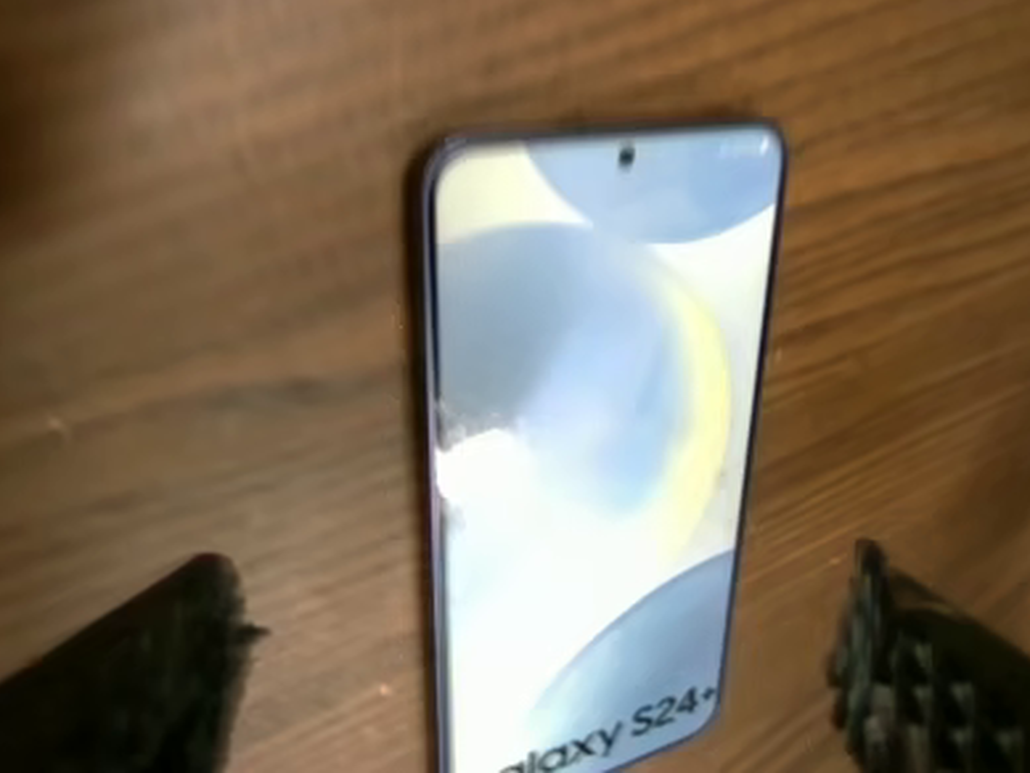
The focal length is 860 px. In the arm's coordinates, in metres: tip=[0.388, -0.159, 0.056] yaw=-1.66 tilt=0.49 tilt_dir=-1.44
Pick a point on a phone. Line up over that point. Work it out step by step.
Phone: pixel (599, 239)
Where the gripper would land: (368, 369)
Offset right in the image ~ 0.041 m
Offset up in the image ~ 0.021 m
Image right, in the arm's axes = (cos(yaw), sin(yaw)) = (cos(-1.66), sin(-1.66)) = (-0.089, -0.996)
Image up, in the arm's axes = (-sin(yaw), cos(yaw)) = (0.996, -0.089)
Move = offset right * image right + offset up * image up = 0.041 * (-0.089, -0.996) + 0.021 * (0.996, -0.089) = (0.017, -0.043) m
Target = tip + move = (0.388, -0.159) + (0.017, -0.043) = (0.405, -0.202) m
Distance to move = sqrt(0.017**2 + (-0.043)**2) = 0.046 m
Lined up to begin with (within 0.02 m)? 0.046 >= 0.02, so no
